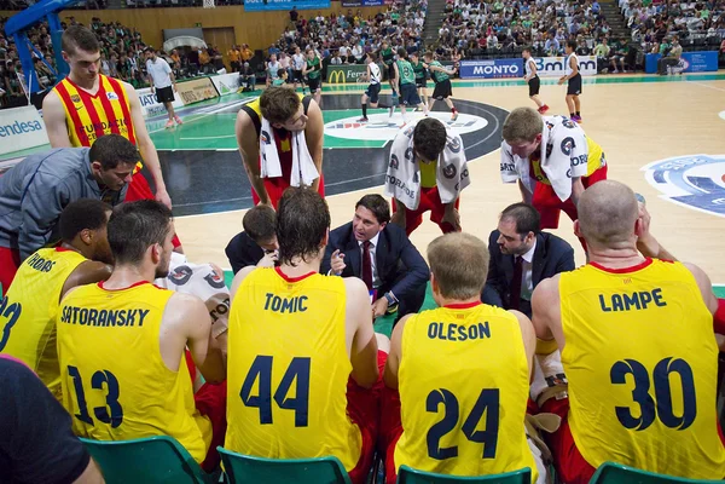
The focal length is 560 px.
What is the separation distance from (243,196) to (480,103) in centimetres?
951

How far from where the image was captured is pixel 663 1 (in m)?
24.1

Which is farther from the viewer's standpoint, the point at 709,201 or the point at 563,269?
the point at 709,201

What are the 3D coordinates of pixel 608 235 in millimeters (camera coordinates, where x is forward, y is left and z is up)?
(2100, -928, 25)

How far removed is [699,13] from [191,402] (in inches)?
1046

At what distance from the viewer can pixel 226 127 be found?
44.4ft

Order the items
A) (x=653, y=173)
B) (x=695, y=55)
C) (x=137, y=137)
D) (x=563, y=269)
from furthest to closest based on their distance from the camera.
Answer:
(x=695, y=55), (x=653, y=173), (x=137, y=137), (x=563, y=269)

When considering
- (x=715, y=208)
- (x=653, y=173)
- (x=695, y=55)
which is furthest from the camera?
(x=695, y=55)

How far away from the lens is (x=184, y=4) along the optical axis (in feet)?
86.3

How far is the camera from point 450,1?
2770cm

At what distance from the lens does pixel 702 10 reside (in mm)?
22484

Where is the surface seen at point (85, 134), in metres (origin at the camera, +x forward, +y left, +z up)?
(3.98, 1.98, 0.76)

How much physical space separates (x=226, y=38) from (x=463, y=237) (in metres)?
28.5

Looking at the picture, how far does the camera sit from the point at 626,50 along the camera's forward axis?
70.5 feet

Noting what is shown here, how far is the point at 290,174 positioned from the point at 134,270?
2.30m

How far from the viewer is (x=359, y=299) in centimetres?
207

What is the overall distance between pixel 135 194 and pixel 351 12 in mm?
27727

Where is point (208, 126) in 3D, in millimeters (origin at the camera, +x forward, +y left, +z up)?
(13789, 3818, 2860)

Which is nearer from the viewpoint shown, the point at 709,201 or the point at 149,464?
the point at 149,464

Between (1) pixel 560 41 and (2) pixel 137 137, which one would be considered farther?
(1) pixel 560 41

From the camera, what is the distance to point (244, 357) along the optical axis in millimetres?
1967

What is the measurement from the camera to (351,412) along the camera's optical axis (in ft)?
7.57

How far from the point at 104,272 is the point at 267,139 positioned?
1.87 meters
